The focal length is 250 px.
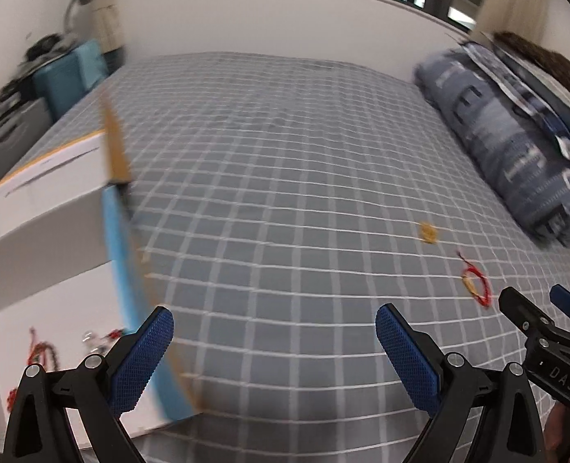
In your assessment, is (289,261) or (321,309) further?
(289,261)

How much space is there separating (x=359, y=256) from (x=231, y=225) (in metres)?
0.183

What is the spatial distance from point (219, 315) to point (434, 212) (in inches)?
16.84

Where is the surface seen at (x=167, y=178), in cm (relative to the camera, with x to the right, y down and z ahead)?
(-20.8, -9.7, 41.0)

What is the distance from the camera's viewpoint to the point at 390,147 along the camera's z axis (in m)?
0.594

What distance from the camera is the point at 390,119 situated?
0.714 meters

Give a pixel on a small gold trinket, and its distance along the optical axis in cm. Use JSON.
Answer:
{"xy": [427, 232], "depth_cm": 38.6}

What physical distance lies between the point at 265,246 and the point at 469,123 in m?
0.781

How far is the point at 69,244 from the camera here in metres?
0.218

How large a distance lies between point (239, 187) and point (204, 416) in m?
0.338

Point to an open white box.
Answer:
[50,254]

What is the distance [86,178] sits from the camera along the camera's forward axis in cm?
35.5

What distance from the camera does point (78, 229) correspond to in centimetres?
21.6

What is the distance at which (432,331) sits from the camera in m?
0.272

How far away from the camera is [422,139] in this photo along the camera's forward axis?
0.664 metres

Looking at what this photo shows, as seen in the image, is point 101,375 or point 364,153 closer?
point 101,375

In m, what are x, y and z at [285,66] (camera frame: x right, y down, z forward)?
(0.008, -0.662, 0.855)

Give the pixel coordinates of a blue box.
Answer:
(70,74)

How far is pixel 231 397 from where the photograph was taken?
0.206m
